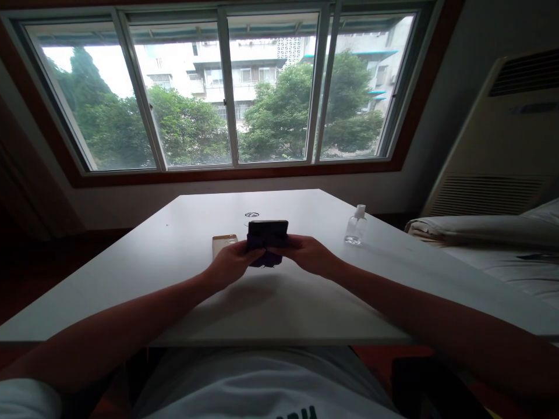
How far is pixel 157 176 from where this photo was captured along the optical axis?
160.2 cm

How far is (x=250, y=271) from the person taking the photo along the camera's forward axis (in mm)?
403

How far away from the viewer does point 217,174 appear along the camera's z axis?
5.596ft

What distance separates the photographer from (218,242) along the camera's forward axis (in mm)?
533

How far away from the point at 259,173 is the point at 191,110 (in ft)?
24.930

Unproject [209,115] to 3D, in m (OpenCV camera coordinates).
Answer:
(-2.940, -5.292, 7.170)

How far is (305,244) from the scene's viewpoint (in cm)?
35.8

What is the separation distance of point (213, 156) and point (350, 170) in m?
6.117

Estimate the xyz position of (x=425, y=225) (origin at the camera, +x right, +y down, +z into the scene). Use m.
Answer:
(0.907, 0.138, 1.413)

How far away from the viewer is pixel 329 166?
191.5 cm

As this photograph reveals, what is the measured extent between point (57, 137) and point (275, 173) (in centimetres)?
200.5

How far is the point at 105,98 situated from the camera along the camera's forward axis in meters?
4.095

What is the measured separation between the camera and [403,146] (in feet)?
6.834

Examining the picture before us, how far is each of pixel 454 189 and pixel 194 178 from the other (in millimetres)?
2485

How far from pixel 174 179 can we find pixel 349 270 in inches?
73.92

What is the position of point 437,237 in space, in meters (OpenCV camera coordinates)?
(0.949, 0.229, 1.379)

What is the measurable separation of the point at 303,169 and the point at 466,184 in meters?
1.518

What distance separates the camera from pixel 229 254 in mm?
329
